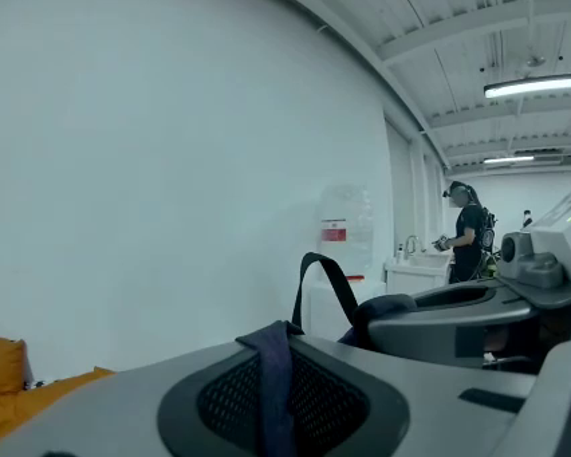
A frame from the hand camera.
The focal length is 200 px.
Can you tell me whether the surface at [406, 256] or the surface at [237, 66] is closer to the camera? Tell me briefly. The surface at [237, 66], by the look of it.
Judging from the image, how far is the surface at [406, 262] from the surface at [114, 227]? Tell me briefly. ~2.02 metres
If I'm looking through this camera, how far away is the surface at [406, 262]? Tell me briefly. Depth: 1.68 metres.
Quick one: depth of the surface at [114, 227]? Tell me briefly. It's 0.53 metres away.
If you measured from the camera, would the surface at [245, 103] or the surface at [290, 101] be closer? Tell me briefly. the surface at [245, 103]
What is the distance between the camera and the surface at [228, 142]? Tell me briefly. About 0.81 metres from the camera.
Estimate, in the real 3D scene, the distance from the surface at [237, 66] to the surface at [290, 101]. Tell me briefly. 0.34 metres
